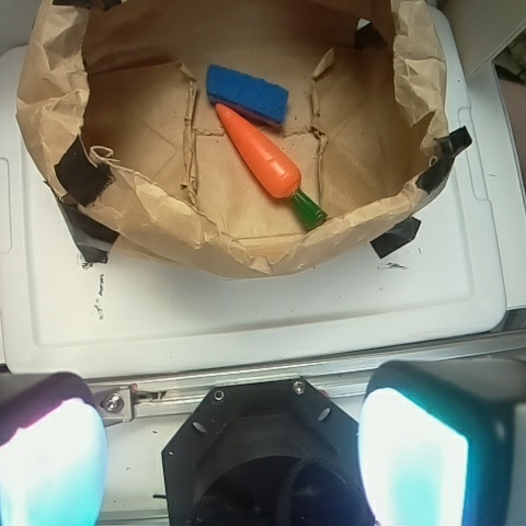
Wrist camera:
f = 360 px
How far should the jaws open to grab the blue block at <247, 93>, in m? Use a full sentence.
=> The blue block at <247, 93> has a width of 0.03 metres.
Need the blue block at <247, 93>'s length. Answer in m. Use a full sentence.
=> Tip to tip, the blue block at <247, 93> measures about 0.07 metres.
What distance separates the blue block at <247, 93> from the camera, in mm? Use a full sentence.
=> The range from the camera to the blue block at <247, 93> is 280 millimetres.
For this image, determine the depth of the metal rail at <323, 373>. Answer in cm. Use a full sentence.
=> The metal rail at <323, 373> lies at roughly 28 centimetres from the camera.
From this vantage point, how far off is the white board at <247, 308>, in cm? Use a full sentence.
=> The camera sees the white board at <247, 308> at a depth of 29 centimetres.
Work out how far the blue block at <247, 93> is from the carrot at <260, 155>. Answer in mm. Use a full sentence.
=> The segment joining the blue block at <247, 93> and the carrot at <260, 155> has a length of 51 millimetres.
